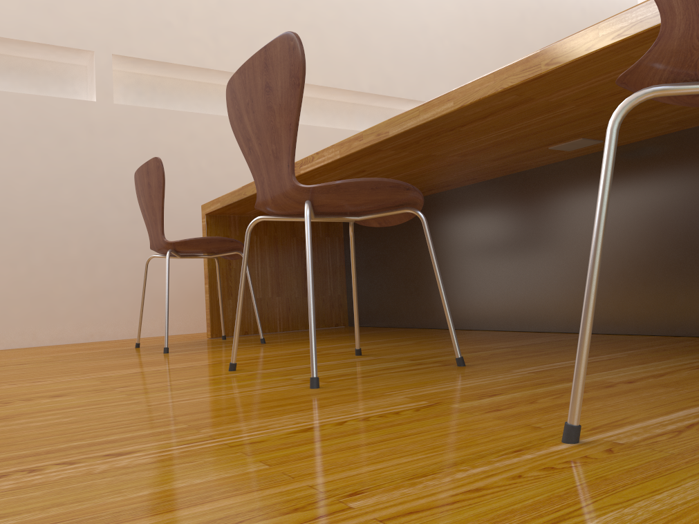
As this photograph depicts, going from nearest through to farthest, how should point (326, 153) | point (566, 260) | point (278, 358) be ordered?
point (278, 358), point (326, 153), point (566, 260)

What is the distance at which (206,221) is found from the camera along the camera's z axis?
276 cm

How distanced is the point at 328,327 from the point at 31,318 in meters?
1.40

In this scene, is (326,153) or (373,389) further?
(326,153)

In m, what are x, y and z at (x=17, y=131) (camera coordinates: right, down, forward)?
(-1.57, -0.62, 2.90)

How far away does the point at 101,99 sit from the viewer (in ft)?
10.2

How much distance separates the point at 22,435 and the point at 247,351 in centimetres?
114

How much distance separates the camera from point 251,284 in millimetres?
2307

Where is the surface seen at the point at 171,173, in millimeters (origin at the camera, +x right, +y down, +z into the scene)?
(-954, -475, 3278)

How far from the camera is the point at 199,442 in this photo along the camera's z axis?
74 centimetres

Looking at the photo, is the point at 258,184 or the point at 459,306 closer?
the point at 258,184

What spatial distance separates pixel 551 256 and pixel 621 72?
946mm

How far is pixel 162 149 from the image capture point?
3.26 meters

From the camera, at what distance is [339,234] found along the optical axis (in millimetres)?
3129

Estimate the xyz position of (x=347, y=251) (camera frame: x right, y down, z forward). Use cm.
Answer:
(-1, -5, 311)

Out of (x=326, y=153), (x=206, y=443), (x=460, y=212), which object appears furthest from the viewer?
(x=460, y=212)

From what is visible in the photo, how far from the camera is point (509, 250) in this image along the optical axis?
2.19 m

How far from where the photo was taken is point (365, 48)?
158 inches

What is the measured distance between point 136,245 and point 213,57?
116 centimetres

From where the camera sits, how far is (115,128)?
3.14 metres

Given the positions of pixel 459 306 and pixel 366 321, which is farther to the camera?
pixel 366 321

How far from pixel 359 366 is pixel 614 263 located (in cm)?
91

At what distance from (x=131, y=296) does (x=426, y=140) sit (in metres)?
2.06
